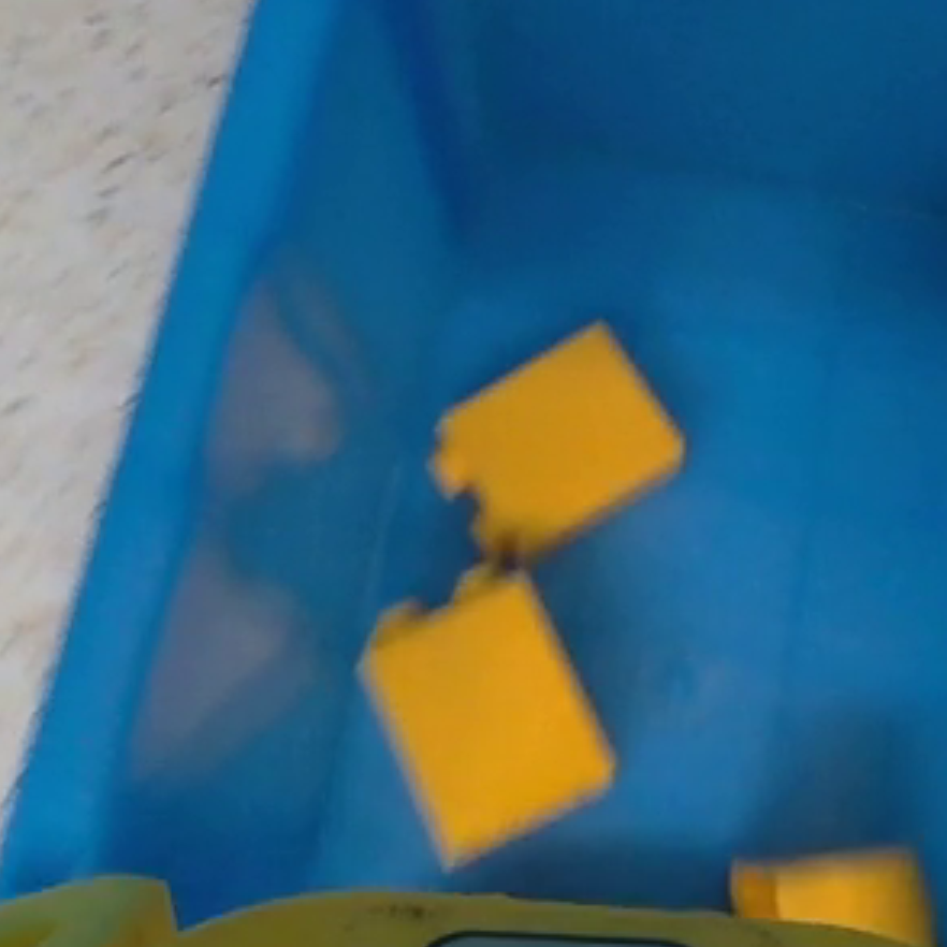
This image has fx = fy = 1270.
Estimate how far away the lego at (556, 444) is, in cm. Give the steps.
True size ≈ 3.9 cm
Edge pixels: (474, 494), (648, 390)
Size in the image = √((648 - 474)² + (494 - 390)²) = 203 px
Depth = focal length · true size / size in the image = 1270 · 3.9 / 203 = 24.4 cm
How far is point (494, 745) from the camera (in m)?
0.218
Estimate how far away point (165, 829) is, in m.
0.161
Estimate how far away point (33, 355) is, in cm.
27.6
